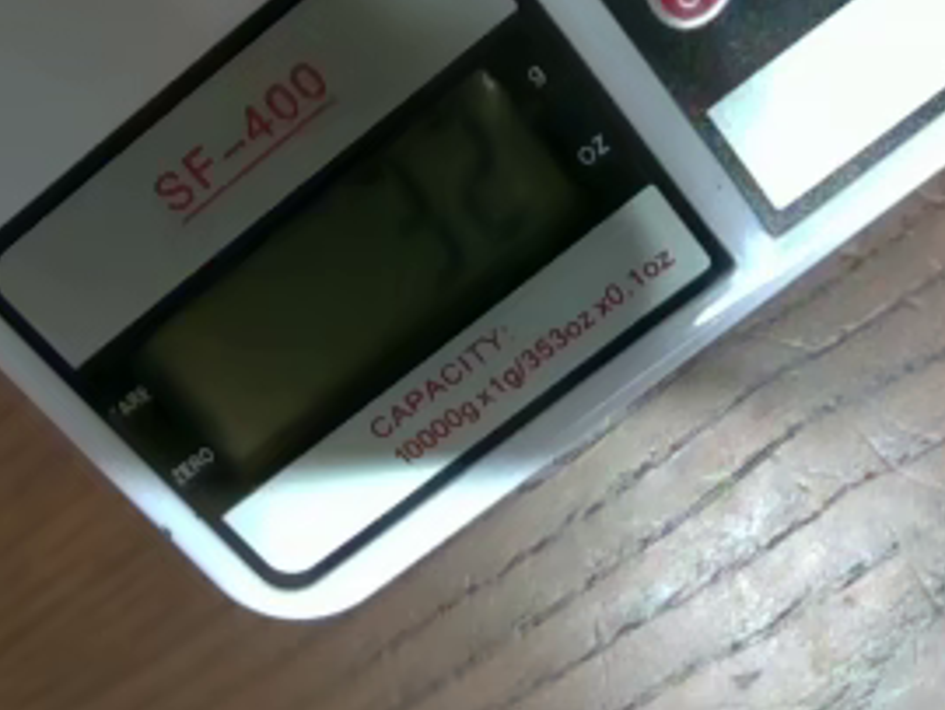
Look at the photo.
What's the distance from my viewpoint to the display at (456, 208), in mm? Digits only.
128
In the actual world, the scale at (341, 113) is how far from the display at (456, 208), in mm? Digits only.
17
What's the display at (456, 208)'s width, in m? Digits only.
0.021
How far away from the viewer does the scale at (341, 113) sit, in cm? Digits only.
12.4
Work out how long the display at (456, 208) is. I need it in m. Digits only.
0.051
